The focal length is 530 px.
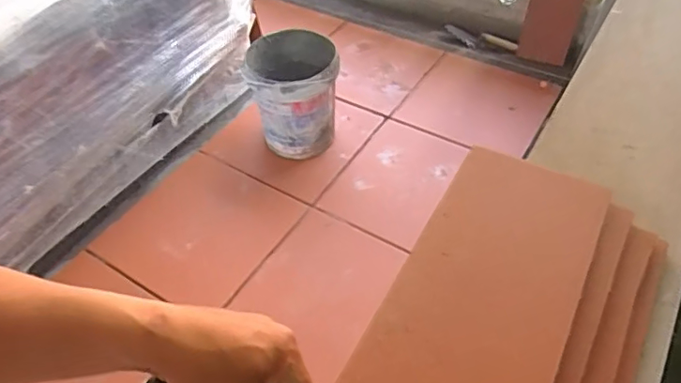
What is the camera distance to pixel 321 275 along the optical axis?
1.521 m

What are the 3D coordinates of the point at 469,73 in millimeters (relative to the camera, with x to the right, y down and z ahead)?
(491, -448, 2007)

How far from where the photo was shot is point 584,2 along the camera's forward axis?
197.0 cm

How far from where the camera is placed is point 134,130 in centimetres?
161.1

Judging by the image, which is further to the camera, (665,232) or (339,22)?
(339,22)

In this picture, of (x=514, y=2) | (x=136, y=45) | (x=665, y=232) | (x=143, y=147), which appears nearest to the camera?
(x=665, y=232)

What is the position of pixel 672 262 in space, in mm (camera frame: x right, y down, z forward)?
(321, 69, 510)

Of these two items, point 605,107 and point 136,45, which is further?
point 136,45

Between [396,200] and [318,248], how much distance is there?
300 millimetres

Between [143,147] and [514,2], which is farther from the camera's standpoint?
[514,2]

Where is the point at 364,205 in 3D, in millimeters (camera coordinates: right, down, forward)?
(78, 44, 1717)

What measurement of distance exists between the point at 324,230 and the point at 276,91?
1.489ft

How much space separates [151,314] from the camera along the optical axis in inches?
12.99

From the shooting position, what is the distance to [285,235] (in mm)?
1642

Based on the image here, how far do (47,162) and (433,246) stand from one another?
1.224 meters

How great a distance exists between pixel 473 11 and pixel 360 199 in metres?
1.046

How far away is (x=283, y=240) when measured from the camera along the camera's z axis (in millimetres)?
1628

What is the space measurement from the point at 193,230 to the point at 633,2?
1.277 m

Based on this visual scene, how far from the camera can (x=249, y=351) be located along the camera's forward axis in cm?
33.6

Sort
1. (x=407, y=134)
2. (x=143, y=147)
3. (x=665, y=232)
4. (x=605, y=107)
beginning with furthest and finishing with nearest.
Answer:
1. (x=407, y=134)
2. (x=143, y=147)
3. (x=605, y=107)
4. (x=665, y=232)

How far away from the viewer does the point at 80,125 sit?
1.411 meters

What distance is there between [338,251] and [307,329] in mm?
294

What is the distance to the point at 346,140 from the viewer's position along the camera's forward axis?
75.58 inches
